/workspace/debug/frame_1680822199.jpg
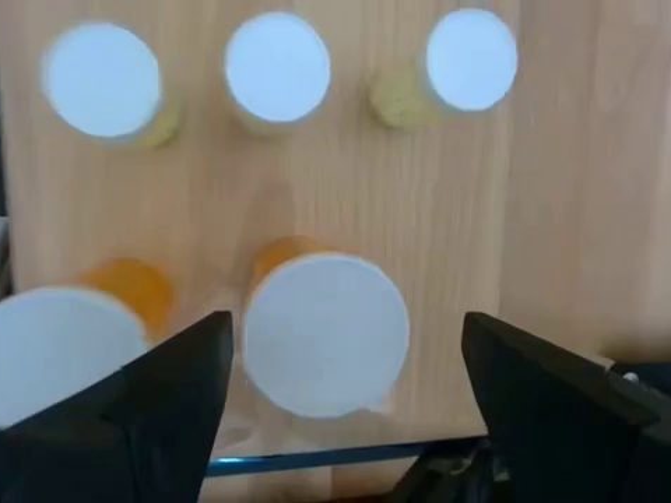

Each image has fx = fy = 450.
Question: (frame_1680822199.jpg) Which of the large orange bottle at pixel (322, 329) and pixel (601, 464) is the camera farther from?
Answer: large orange bottle at pixel (322, 329)

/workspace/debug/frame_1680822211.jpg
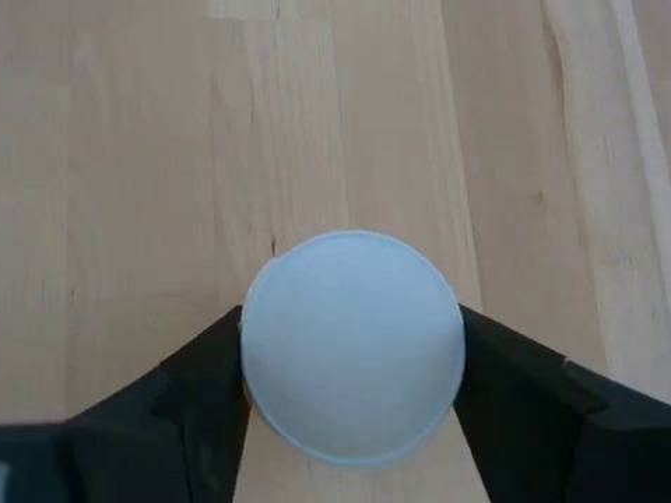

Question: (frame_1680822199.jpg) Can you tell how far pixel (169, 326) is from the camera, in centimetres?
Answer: 17.7

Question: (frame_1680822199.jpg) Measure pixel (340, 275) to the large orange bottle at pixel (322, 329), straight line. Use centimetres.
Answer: 1.5

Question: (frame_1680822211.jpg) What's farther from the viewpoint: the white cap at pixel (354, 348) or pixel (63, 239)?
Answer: pixel (63, 239)

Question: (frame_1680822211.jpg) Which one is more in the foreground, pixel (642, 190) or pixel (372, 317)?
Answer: pixel (372, 317)

